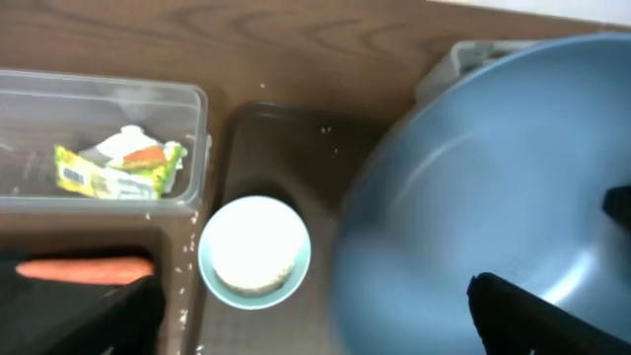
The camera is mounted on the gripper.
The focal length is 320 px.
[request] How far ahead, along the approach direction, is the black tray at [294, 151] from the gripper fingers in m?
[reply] 0.341 metres
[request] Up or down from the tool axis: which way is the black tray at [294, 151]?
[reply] down
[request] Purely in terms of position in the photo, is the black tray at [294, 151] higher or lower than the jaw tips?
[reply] higher
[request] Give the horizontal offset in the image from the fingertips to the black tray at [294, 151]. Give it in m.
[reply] 0.032 metres to the left
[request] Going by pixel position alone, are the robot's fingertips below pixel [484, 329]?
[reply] no
